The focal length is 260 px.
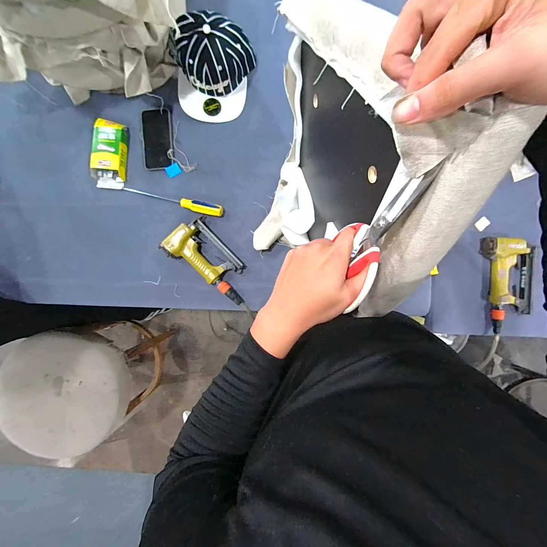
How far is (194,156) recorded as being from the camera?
0.717 meters

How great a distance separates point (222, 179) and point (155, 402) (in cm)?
144.3

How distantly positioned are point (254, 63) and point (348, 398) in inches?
32.37

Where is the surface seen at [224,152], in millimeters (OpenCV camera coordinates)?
(-135, -334, 718)

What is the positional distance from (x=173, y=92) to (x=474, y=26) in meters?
0.767

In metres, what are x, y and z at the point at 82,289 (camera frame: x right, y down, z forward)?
(-0.514, 0.044, 0.699)

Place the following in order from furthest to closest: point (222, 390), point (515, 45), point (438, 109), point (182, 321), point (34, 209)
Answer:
point (182, 321) > point (34, 209) > point (222, 390) > point (438, 109) > point (515, 45)

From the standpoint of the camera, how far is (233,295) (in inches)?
27.74

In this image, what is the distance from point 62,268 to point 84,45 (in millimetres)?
531

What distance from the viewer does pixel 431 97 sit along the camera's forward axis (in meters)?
0.171

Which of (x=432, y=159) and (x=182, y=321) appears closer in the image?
(x=432, y=159)

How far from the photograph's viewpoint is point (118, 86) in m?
0.678

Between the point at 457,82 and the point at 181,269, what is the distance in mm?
677

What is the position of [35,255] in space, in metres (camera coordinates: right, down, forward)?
(-0.670, -0.050, 0.732)

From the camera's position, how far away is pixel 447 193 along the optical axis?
8.53 inches

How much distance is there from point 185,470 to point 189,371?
139.6 cm

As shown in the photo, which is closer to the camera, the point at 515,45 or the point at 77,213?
the point at 515,45

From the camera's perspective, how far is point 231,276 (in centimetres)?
70.9

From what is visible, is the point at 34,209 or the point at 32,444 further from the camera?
the point at 32,444

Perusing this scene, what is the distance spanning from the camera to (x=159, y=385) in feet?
5.008

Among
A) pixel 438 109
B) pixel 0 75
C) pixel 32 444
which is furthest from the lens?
pixel 32 444

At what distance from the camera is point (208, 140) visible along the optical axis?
0.720m

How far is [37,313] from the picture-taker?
1.031m
